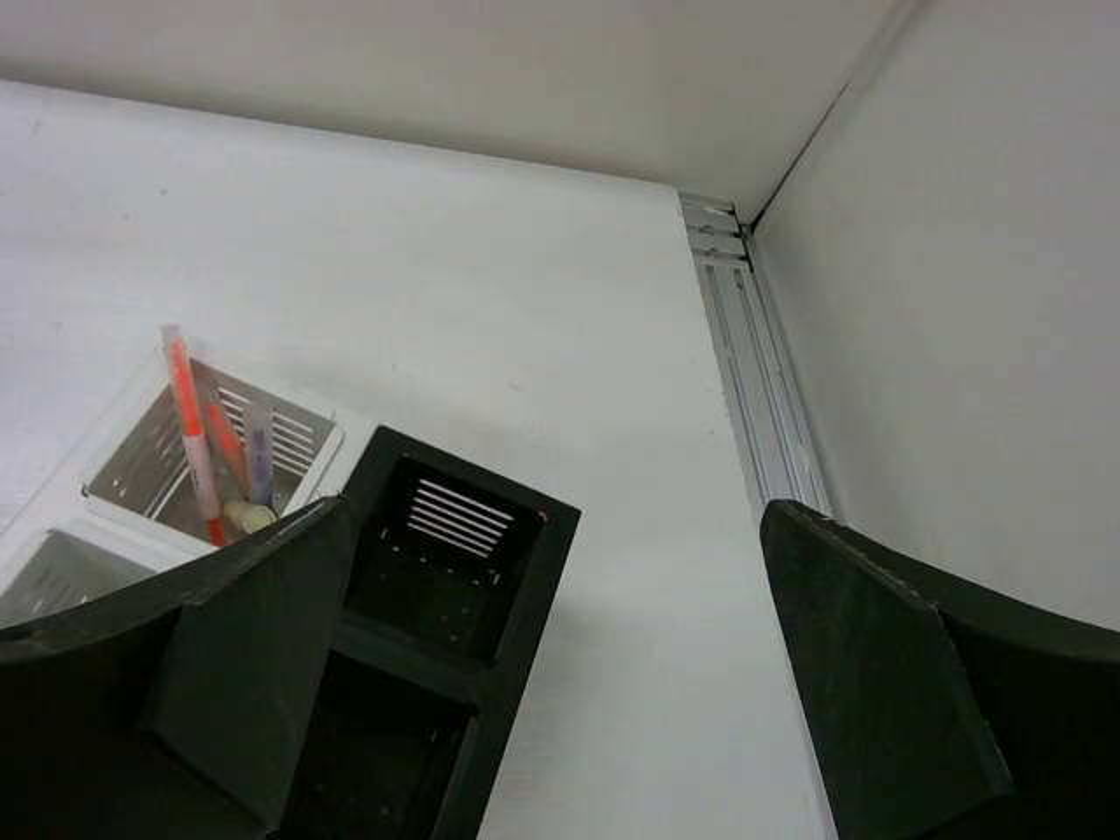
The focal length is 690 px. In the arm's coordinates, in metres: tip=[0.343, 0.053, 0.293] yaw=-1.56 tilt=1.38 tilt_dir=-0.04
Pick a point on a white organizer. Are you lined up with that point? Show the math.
White organizer: at (114, 520)
Going straight down, the gripper lands at: (448, 655)
Error right in the image ~ -0.140 m
Error up in the image ~ 0.044 m
Image right, in the arm's axes = (cos(yaw), sin(yaw)) = (cos(-1.56), sin(-1.56)) = (0.011, -1.000)
Image up, in the arm's axes = (-sin(yaw), cos(yaw)) = (1.000, 0.011)
Move = error right * image right + error up * image up = -0.140 * (0.011, -1.000) + 0.044 * (1.000, 0.011) = (0.042, 0.140) m
Target = tip + move = (0.343, 0.053) + (0.042, 0.140) = (0.385, 0.193) m
Distance to move = sqrt(0.042**2 + 0.140**2) = 0.146 m
Lined up (within 0.02 m)? 0.146 >= 0.02, so no
